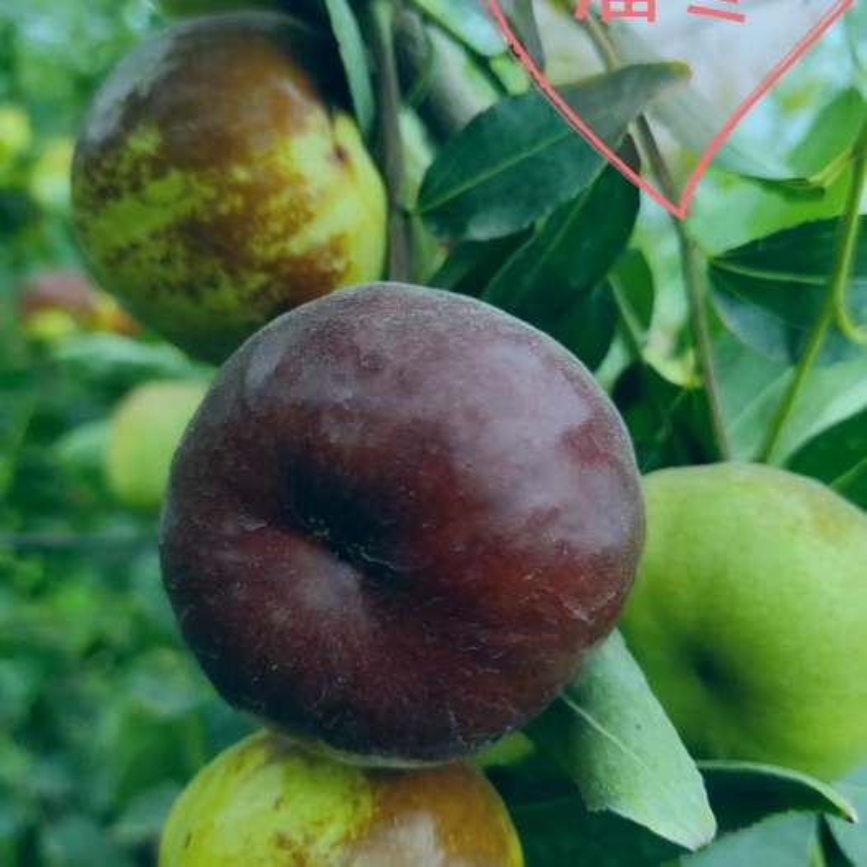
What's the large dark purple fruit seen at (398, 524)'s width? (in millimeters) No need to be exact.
About 39 mm across.
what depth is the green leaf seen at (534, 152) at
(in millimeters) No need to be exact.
Maybe 176 mm.
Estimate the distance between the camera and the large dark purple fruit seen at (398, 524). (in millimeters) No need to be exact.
Around 146 mm.
